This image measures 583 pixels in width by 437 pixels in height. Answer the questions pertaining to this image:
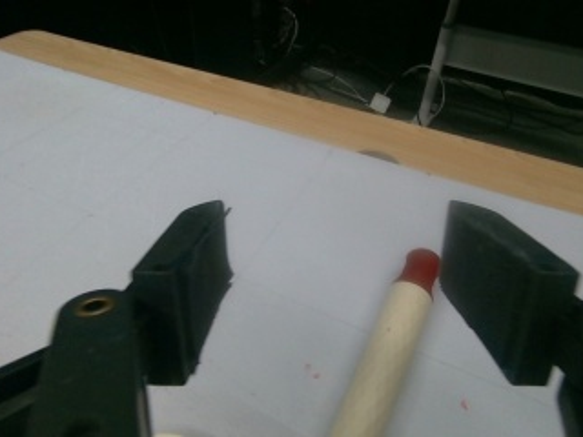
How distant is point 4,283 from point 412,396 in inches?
9.34

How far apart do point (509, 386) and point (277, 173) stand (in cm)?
20.4

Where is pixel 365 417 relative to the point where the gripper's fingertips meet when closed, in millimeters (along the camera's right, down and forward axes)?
(19, 78, 55)

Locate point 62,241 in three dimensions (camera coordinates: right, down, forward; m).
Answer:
(-0.148, 0.015, 0.261)

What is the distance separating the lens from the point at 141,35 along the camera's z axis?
1412 millimetres

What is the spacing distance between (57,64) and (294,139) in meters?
0.338

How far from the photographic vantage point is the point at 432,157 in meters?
0.354

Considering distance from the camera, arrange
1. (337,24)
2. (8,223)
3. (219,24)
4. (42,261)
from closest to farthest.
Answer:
(42,261) → (8,223) → (219,24) → (337,24)

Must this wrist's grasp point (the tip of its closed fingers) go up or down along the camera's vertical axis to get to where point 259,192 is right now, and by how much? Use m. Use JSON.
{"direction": "up", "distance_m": 0.026}

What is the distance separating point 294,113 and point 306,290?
0.758 feet

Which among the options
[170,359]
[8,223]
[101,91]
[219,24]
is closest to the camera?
[170,359]

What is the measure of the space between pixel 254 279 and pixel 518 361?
0.176m

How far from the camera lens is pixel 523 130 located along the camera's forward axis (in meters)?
1.595

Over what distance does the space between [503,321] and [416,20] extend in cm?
165.2

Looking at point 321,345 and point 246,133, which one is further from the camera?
point 246,133

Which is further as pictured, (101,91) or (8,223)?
(101,91)

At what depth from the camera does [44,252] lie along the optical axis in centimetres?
25.4

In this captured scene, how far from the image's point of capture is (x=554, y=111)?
1.651 m

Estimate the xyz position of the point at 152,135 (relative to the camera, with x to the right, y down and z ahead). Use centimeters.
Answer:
(-12.0, -7.2, 34.7)

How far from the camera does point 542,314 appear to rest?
0.234 feet

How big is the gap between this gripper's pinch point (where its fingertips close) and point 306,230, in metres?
0.155

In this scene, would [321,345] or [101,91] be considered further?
[101,91]

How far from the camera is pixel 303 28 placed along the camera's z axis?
1802 mm

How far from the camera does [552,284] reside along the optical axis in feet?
0.228

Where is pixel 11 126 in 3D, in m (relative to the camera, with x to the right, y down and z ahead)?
(-0.248, -0.082, 0.357)

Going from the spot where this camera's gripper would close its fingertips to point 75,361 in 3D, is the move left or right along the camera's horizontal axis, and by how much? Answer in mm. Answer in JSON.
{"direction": "left", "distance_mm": 43}

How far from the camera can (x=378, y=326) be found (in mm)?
196
